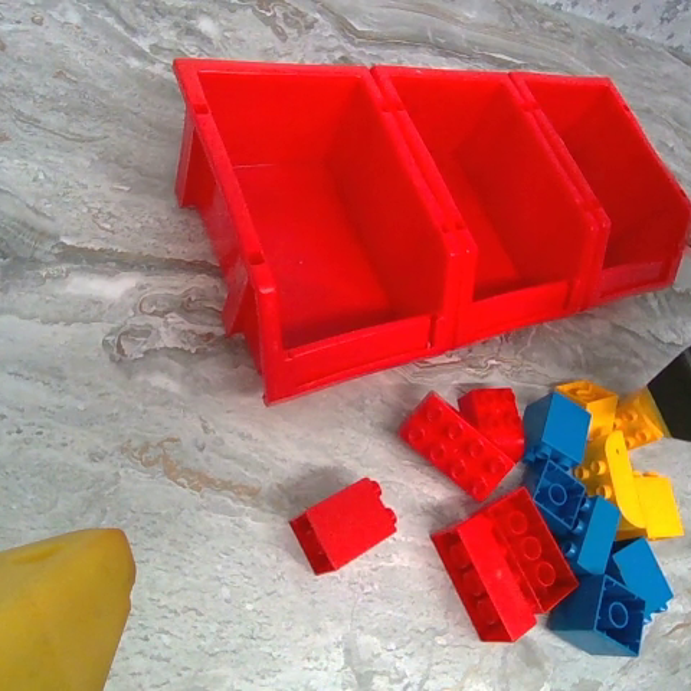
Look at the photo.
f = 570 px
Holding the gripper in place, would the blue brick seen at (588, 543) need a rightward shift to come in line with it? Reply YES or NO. NO.
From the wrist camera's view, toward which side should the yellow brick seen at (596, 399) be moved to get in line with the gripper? Left.
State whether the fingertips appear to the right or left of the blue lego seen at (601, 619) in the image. Left.
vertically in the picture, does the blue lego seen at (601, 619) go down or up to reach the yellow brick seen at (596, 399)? Up.
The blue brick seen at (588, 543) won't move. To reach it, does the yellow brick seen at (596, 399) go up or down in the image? Down.
